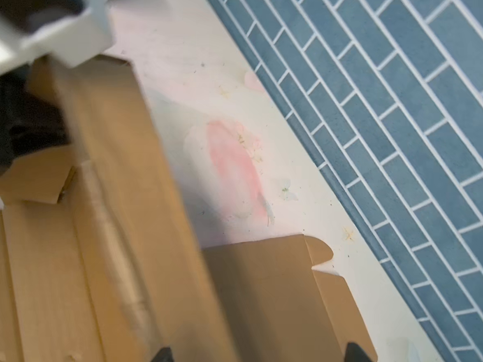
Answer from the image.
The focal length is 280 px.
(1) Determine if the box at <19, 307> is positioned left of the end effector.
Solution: Yes
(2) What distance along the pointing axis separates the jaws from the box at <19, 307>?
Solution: 0.102 meters
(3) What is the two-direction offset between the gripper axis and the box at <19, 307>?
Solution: Left 0.186 meters / down 0.084 meters
